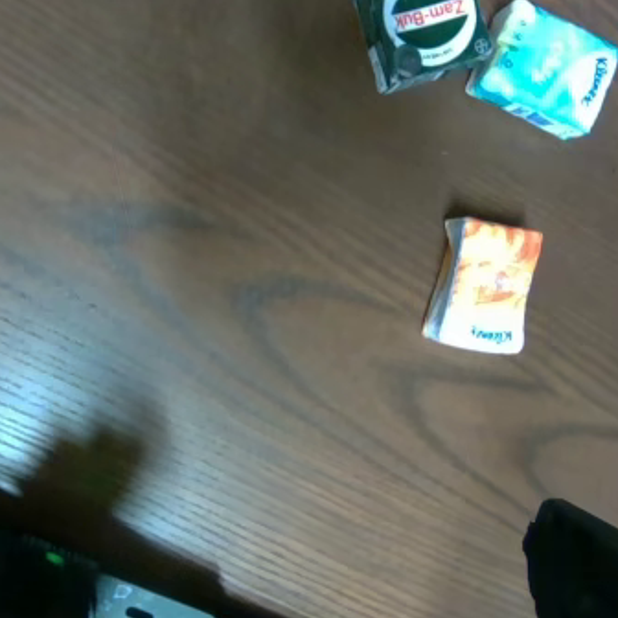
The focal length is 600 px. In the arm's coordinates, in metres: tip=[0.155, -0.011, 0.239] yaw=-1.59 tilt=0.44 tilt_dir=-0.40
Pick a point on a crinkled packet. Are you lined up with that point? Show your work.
Crinkled packet: pixel (493, 252)
Where the gripper would land: (156, 360)
Offset right in the image ≈ 0.188 m
Offset up in the image ≈ 0.063 m
Image right, in the arm's axes = (cos(yaw), sin(yaw)) = (cos(-1.59), sin(-1.59)) = (-0.019, -1.000)
Image up, in the arm's axes = (-sin(yaw), cos(yaw)) = (1.000, -0.019)
Move = offset right · image right + offset up · image up = 0.188 · (-0.019, -1.000) + 0.063 · (1.000, -0.019) = (0.059, -0.189) m
Goal = tip + move = (0.155, -0.011) + (0.059, -0.189) = (0.214, -0.200) m
Length of the move = √(0.059² + (-0.189)²) = 0.198 m
Lined up (within 0.02 m)? 0.198 ≥ 0.02, so no
